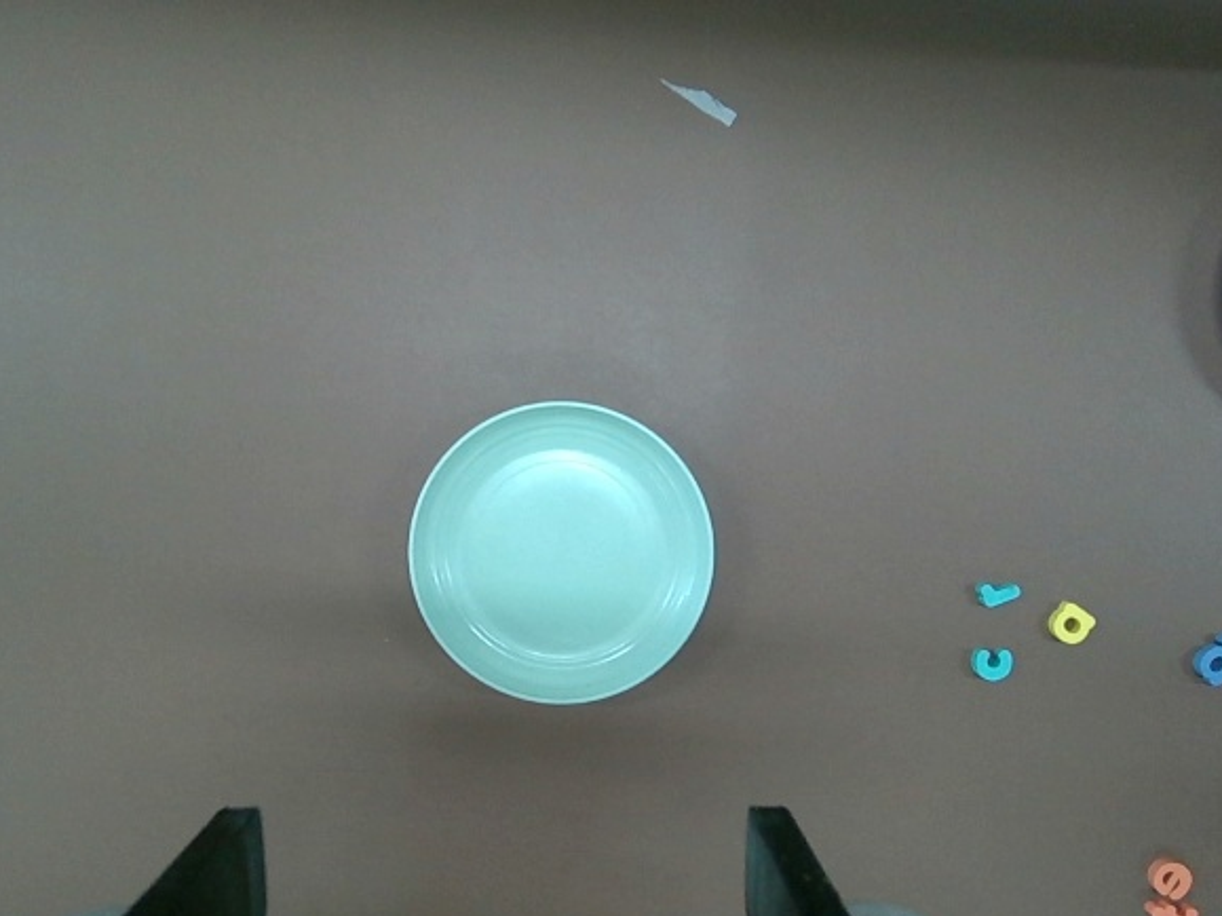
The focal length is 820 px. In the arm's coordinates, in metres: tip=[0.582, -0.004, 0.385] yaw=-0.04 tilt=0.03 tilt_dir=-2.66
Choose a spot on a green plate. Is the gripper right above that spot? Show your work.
Green plate: at (560, 543)
Spot straight below the gripper: (560, 548)
Offset right in the picture ~ -0.001 m
Offset up in the picture ~ 0.003 m
Picture right, in the arm's axes = (cos(yaw), sin(yaw)) = (cos(-0.04), sin(-0.04)) = (0.999, -0.040)
Picture up, in the arm's axes = (-sin(yaw), cos(yaw)) = (0.040, 0.999)
Move = offset right * picture right + offset up * picture up = -0.001 * (0.999, -0.040) + 0.003 * (0.040, 0.999) = (-0.001, 0.003) m
Target = tip + move = (0.582, -0.004) + (-0.001, 0.003) = (0.581, -0.001) m
Distance to move = sqrt((-0.001)**2 + 0.003**2) = 0.003 m
Lined up (within 0.02 m)? 0.003 < 0.02, so yes
